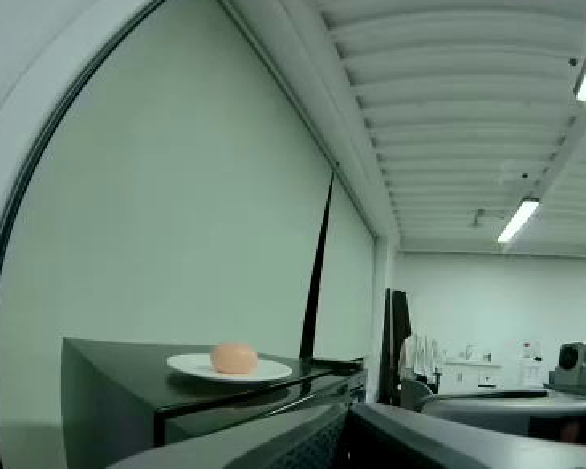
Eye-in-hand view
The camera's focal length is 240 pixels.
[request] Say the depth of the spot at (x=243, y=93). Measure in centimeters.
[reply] ~126 cm
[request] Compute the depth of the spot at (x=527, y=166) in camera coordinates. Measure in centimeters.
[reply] ~183 cm
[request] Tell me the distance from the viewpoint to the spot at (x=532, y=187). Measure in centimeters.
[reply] ~204 cm
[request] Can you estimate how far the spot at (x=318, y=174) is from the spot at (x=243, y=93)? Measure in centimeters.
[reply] ~92 cm
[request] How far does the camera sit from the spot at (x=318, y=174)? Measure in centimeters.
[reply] ~201 cm
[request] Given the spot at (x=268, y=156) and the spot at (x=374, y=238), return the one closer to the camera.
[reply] the spot at (x=268, y=156)
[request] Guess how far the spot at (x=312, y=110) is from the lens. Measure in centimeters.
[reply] ~178 cm
